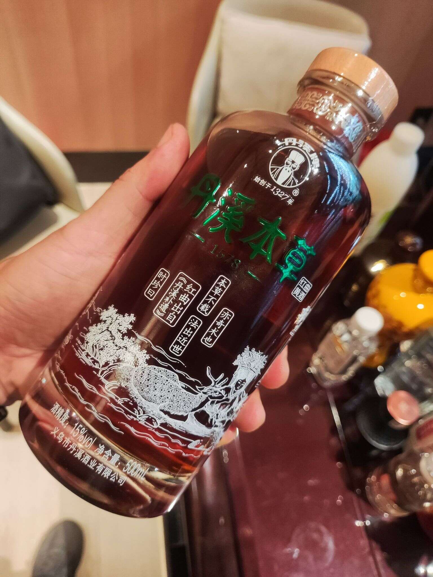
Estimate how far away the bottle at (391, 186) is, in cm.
60.3
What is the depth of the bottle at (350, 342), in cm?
49.9
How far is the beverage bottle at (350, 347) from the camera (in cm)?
49.9
